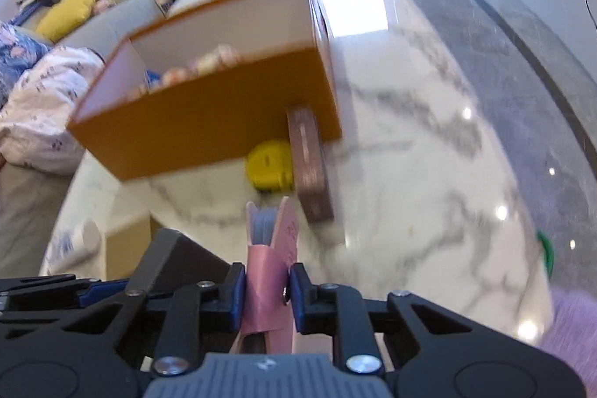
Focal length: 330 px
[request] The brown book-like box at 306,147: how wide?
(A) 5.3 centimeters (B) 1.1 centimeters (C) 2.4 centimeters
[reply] C
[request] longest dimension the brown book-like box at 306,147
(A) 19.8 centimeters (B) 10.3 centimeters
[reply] B
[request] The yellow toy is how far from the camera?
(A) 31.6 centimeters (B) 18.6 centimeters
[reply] A
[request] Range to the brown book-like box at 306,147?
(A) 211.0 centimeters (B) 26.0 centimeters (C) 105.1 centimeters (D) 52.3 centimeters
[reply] B
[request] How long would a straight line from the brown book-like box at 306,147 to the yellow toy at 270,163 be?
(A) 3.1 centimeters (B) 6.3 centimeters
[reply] B
